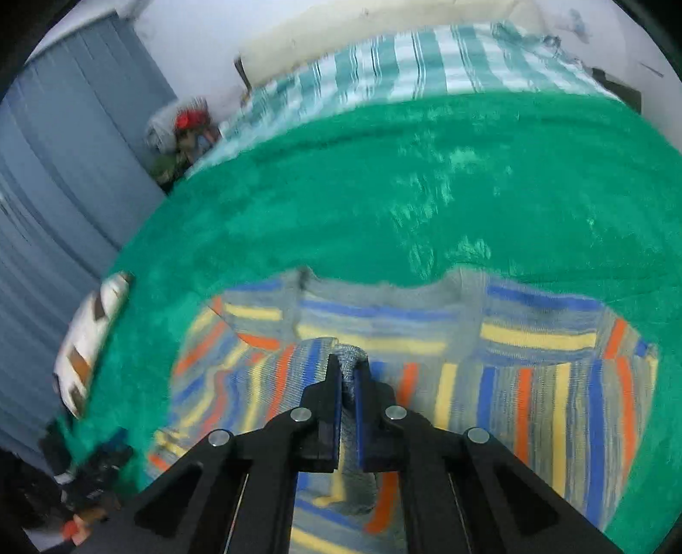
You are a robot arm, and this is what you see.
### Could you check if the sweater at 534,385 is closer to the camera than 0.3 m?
Yes

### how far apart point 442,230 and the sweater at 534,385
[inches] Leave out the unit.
6.0

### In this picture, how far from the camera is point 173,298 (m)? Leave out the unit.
0.357

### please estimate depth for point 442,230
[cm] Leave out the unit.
22.5

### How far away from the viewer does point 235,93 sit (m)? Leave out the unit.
1.498

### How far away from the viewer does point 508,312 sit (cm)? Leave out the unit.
14.8

